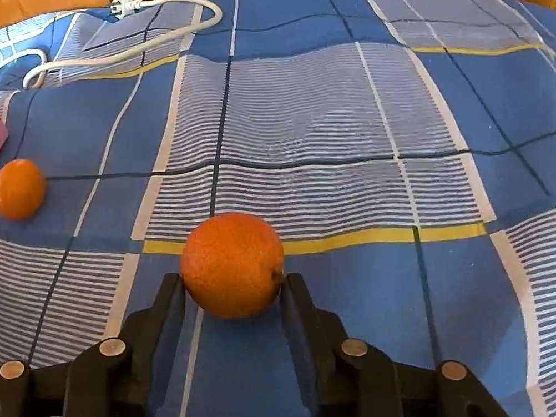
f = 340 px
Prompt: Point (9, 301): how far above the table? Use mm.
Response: 0 mm

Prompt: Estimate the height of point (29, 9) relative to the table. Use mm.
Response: 55 mm

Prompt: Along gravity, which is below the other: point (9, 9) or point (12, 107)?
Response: Point (12, 107)

